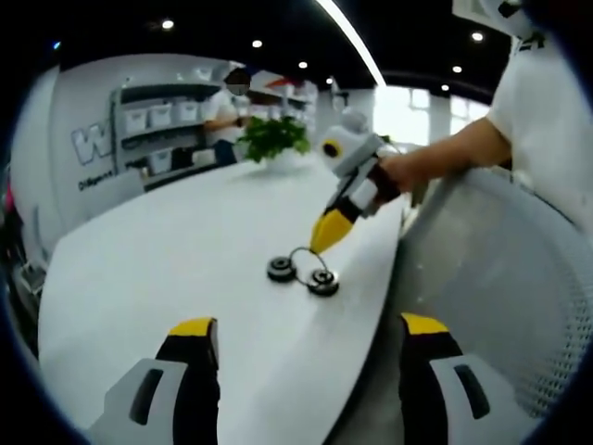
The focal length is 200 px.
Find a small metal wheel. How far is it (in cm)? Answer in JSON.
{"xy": [281, 268], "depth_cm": 26.8}
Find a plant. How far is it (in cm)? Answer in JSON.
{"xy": [266, 138], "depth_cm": 83.0}
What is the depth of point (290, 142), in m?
0.85
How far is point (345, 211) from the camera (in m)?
0.20
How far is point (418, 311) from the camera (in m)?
0.21
